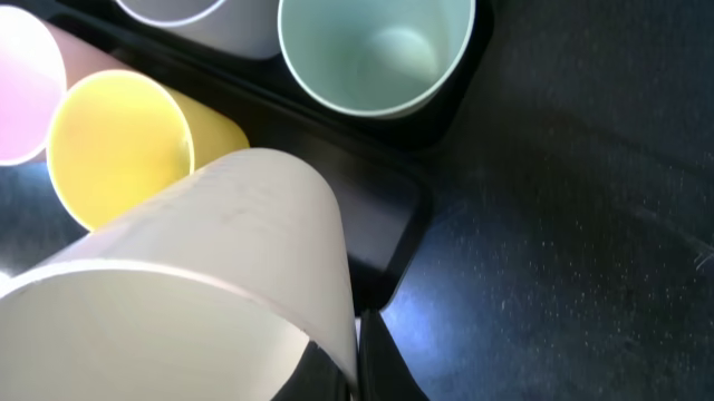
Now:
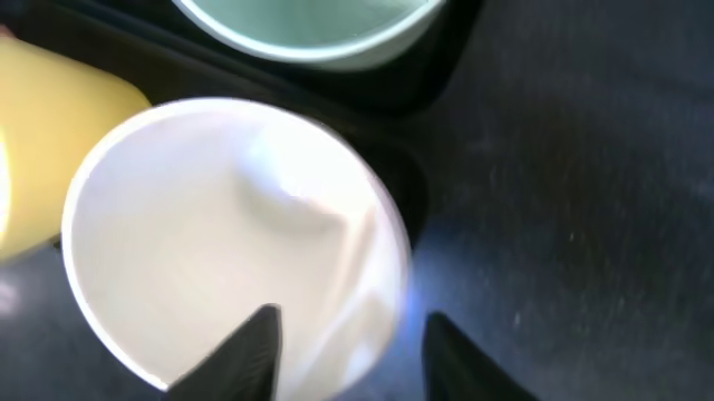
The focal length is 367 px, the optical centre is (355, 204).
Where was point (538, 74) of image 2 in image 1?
[516, 125]
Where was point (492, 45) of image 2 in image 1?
[484, 105]
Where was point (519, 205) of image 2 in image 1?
[503, 218]
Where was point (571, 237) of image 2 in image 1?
[543, 244]
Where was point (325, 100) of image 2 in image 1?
[366, 138]
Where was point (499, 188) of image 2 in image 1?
[489, 205]
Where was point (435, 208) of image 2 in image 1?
[442, 218]
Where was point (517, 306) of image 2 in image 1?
[502, 296]
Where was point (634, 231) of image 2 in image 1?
[590, 241]
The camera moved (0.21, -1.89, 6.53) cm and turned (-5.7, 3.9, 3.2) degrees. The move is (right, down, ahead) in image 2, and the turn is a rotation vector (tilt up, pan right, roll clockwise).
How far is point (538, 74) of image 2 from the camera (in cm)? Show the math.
Same point in image 1: (516, 125)
Lens distortion: small
Without the rotation = (516, 125) rotated by (5.7, -3.9, -3.2) degrees = (485, 80)
Shift in x = 485 - 538 = -53 px
Pixels from centre = 485 - 355 = 130 px
Depth = (focal length × move right - pixels from centre × move ahead) / shift = (367 × 0.21 - 130 × 6.53) / (-53) = (77.07 - 848.9) / (-53) = -771.83 / (-53) = 14.6 cm
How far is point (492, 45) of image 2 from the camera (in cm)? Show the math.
Same point in image 1: (484, 105)
Lens distortion: small
Without the rotation = (484, 105) rotated by (5.7, -3.9, -3.2) degrees = (454, 61)
Shift in x = 454 - 492 = -38 px
Pixels from centre = 454 - 355 = 99 px
Depth = (focal length × move right - pixels from centre × move ahead) / shift = (367 × 0.21 - 99 × 6.53) / (-38) = (77.07 - 646.47) / (-38) = -569.4 / (-38) = 15.0 cm
